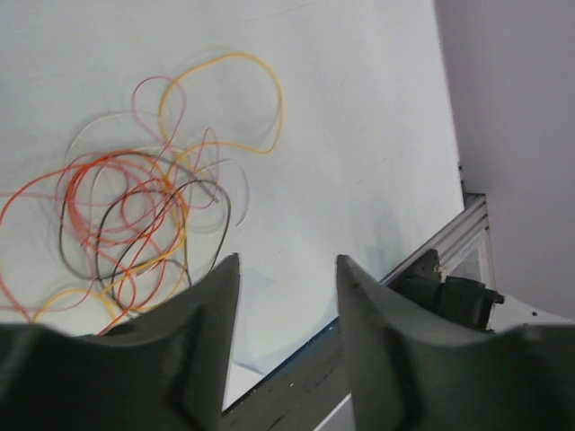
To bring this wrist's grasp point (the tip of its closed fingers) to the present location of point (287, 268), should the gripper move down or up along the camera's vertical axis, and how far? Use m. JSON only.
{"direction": "down", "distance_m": 0.045}

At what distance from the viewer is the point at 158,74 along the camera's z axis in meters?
0.327

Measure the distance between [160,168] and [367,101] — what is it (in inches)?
12.42

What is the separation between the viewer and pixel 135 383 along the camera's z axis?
0.053 metres

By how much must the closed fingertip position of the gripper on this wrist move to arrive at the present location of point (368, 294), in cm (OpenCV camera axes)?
(2.3, 0.3, -5.3)

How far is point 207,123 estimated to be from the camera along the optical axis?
0.360m

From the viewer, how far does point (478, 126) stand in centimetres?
69.4

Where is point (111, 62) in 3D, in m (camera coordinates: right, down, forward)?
(-0.156, -0.135, 0.302)

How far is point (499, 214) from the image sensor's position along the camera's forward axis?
2.425ft

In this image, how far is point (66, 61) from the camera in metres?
0.282

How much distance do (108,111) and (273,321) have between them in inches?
11.45

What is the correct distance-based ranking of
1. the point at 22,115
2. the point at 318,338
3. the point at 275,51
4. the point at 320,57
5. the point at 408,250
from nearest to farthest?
the point at 22,115
the point at 275,51
the point at 320,57
the point at 318,338
the point at 408,250

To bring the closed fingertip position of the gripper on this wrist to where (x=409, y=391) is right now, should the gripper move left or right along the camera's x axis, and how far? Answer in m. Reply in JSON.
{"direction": "right", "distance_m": 0.022}

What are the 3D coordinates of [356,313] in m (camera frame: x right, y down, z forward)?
(0.019, 0.028, 0.102)

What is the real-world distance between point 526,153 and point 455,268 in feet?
0.833

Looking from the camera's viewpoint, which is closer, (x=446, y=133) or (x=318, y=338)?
(x=318, y=338)

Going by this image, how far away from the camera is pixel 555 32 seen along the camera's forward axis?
0.550 meters

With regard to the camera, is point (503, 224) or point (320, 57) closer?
point (320, 57)

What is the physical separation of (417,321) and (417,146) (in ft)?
1.855

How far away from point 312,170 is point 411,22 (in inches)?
12.56

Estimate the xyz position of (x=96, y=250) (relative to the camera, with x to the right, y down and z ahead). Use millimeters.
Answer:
(-170, 28, 306)

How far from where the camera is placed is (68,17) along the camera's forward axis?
28.1 centimetres

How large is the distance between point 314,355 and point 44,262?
0.337m

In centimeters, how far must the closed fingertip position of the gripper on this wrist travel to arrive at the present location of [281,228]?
28.1

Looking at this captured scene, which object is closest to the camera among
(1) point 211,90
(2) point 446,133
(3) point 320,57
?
(1) point 211,90

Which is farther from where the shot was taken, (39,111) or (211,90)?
(211,90)

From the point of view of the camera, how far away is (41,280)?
0.284 metres
